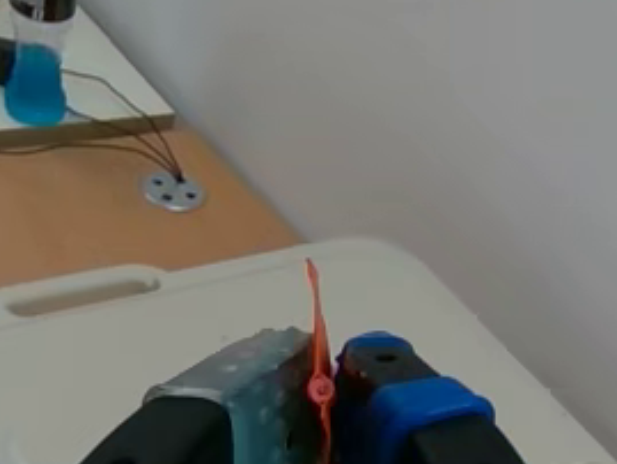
**I want to know how far point [505, 118] is from the camera.**
0.818 m.

**Which would the camera see as farther away: point [104, 389] or point [97, 198]?**
Point [97, 198].

**distance camera point [147, 35]**
1.275 m.

**Determine whether point [478, 219] or point [255, 3] is closer to the camera.**
Point [478, 219].

